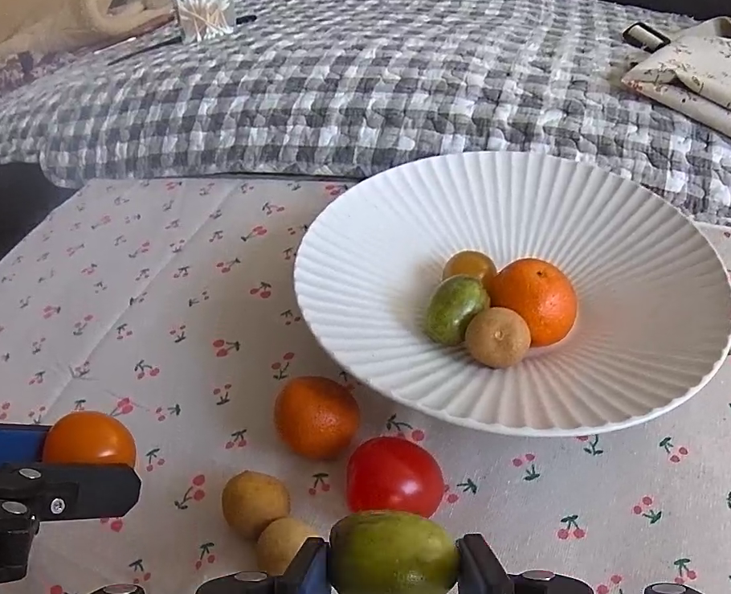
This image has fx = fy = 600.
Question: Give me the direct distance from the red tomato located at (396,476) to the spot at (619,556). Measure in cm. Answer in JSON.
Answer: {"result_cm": 9.4}

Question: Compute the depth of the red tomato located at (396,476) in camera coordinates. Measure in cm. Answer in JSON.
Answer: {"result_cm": 21.6}

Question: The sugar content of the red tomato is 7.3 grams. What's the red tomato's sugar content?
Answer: 7.3 grams

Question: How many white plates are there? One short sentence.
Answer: There is one white plate.

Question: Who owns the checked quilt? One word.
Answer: Unknown

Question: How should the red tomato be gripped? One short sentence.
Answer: Grip it gently around its sides so the skin doesn't split.

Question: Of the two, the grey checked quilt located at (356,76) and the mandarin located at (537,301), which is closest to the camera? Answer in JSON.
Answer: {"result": "mandarin"}

